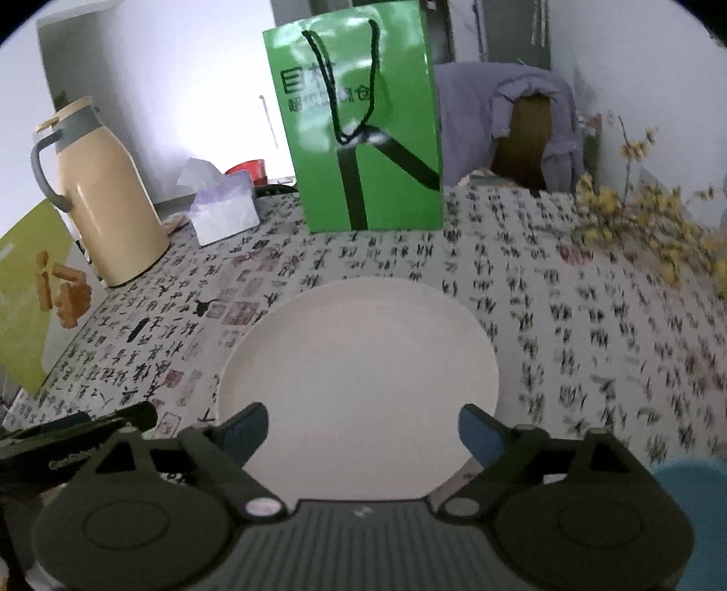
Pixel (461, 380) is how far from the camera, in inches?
That's 10 in.
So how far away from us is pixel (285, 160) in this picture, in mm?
Its depth is about 2561 mm.
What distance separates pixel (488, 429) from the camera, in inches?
Maybe 4 in.
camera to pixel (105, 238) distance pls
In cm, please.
Looks like 40 cm.
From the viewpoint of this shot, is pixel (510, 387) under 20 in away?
yes
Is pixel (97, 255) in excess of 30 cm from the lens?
yes
